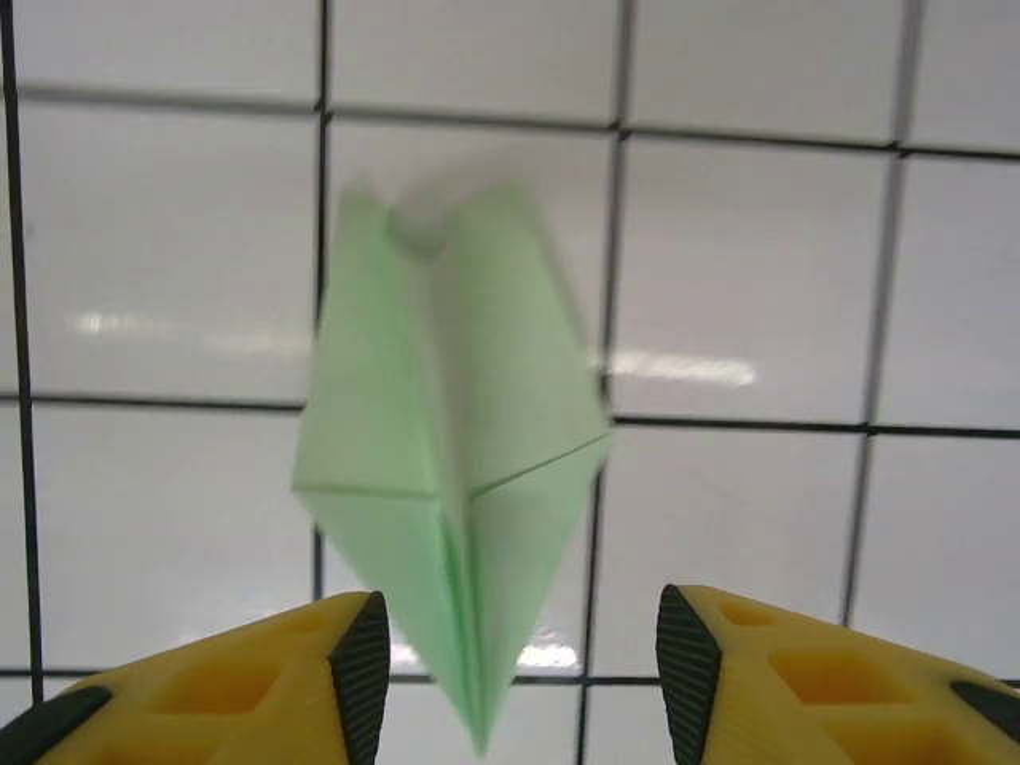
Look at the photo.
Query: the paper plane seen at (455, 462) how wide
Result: Somewhere near 10.5cm.
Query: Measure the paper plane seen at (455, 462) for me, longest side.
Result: I'd guess 17.1cm.
